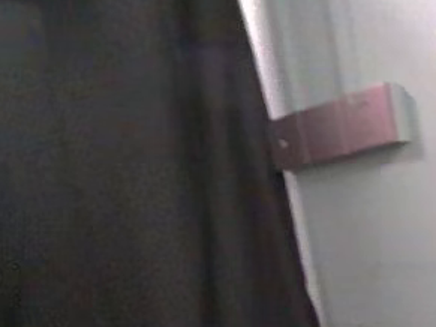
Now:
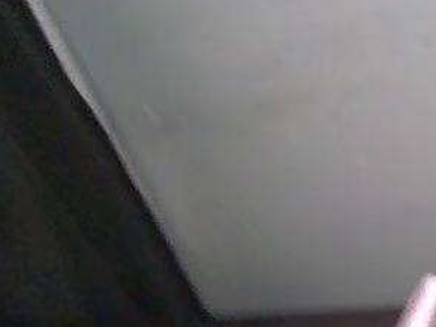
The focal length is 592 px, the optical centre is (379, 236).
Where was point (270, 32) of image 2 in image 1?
out of view
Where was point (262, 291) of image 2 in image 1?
out of view
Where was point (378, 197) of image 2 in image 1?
out of view
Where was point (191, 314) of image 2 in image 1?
out of view
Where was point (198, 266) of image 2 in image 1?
out of view
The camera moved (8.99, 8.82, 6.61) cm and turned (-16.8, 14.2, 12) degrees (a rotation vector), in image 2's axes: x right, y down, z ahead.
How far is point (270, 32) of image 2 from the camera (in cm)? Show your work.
Match in image 1: out of view, so can't triangulate
Depth by eye ≈ 76.8 cm
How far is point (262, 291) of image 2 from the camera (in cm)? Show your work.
Match in image 1: out of view, so can't triangulate
Depth by eye ≈ 101.8 cm
